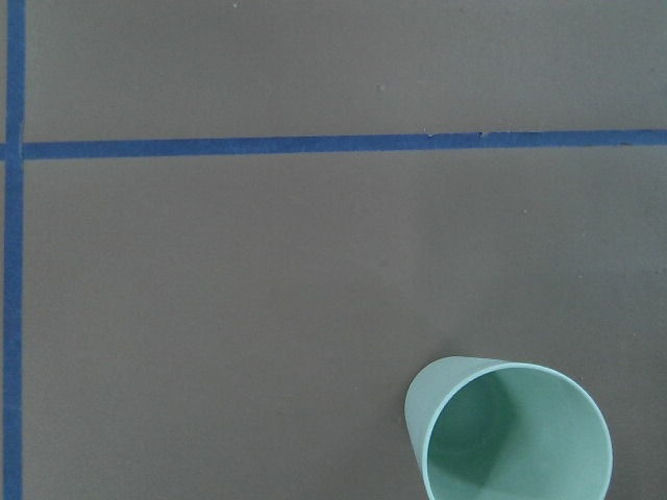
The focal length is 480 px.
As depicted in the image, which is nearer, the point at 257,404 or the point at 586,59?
the point at 257,404

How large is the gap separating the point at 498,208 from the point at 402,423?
5.35 inches

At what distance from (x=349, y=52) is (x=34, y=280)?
8.69 inches

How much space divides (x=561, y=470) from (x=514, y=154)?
17.2 cm

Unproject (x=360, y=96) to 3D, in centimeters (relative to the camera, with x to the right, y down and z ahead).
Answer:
(1.6, -9.2, 28.5)

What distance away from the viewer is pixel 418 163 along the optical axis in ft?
0.931

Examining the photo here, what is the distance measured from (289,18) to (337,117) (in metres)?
0.066

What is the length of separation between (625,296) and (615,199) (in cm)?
5.8

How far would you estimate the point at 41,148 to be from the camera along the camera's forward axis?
0.890 ft

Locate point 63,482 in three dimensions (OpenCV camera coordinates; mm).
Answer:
(-146, 125, 261)

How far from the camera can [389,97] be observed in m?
0.285

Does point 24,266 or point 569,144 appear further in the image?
point 569,144

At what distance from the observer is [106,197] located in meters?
0.272

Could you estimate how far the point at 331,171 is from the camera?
0.920 ft

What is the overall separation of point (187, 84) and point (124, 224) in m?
0.088

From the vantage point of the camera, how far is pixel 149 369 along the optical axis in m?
0.267

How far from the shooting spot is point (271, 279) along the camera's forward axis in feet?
0.900

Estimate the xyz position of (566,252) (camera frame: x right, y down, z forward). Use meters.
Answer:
(0.137, 0.000, 0.285)

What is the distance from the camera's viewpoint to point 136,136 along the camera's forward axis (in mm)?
275

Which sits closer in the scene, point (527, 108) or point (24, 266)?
point (24, 266)

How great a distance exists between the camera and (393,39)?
288mm
